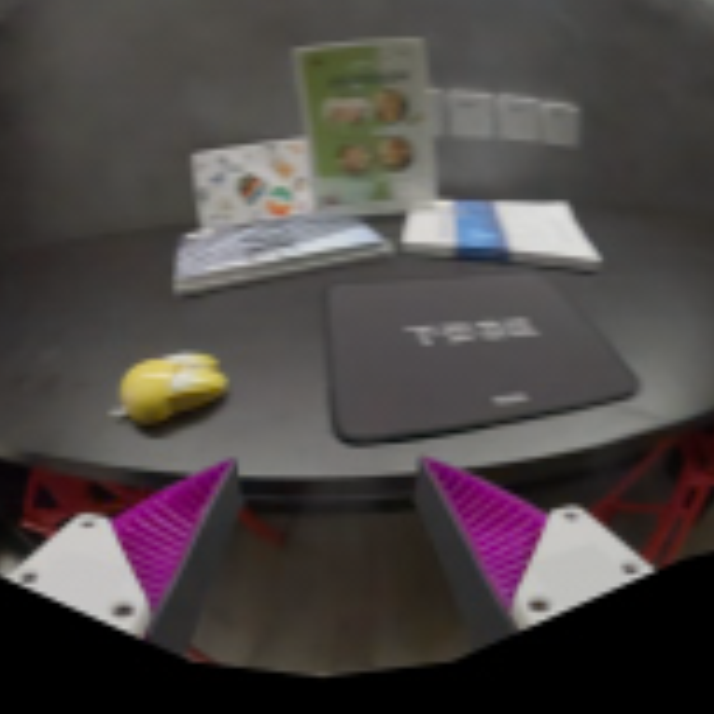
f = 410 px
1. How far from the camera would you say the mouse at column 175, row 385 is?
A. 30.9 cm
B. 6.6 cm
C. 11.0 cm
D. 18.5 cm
A
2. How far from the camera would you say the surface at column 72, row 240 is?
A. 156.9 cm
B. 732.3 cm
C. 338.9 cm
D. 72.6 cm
D
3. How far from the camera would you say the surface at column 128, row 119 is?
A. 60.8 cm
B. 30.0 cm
A
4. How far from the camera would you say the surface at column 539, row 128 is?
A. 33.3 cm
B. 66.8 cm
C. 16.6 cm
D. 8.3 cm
B
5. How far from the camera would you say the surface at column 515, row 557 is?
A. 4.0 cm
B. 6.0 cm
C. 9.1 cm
C
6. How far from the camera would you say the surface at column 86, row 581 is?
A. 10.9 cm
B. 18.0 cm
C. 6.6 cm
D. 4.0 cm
C
